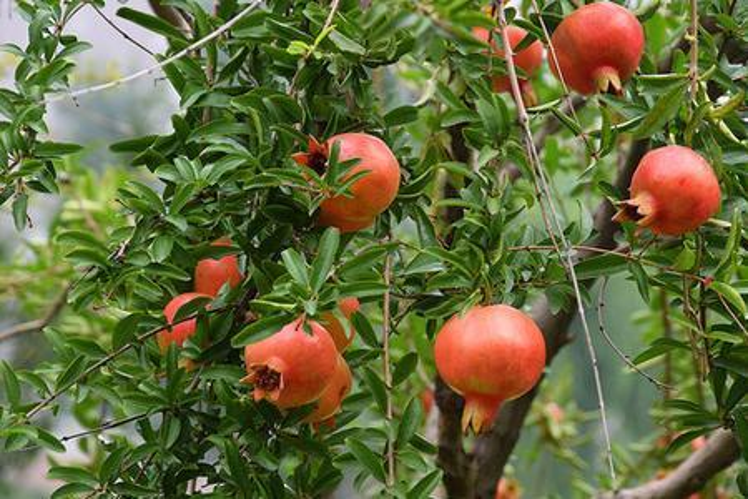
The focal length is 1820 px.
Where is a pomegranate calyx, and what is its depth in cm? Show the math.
Pixel: (266, 380)
Opposite edges: (255, 400), (278, 360)
Size in the image = √((278 - 255)² + (400 - 360)²) = 46 px
True size ≈ 3.1 cm
Distance = focal length · true size / size in the image = 1820 · 3.1 / 46 = 122.7 cm
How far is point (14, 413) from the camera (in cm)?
136.2
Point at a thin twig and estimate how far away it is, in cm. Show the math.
Pixel: (388, 368)
Opposite edges: (388, 253), (391, 488)
Size in the image = √((391 - 388)² + (488 - 253)²) = 235 px
True size ≈ 17.6 cm
Distance = focal length · true size / size in the image = 1820 · 17.6 / 235 = 136.3 cm
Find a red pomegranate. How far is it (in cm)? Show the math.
Pixel: (489, 360)
Opposite edges: (462, 428), (509, 306)
Size in the image = √((509 - 462)² + (428 - 306)²) = 131 px
True size ≈ 8.7 cm
Distance = focal length · true size / size in the image = 1820 · 8.7 / 131 = 120.9 cm
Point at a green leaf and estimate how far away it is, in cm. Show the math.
Pixel: (150, 22)
Opposite edges: (117, 10), (183, 37)
Size in the image = √((183 - 117)² + (37 - 10)²) = 71 px
True size ≈ 5.5 cm
Distance = focal length · true size / size in the image = 1820 · 5.5 / 71 = 141.0 cm
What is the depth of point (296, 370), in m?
1.211
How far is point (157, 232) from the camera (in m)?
1.322
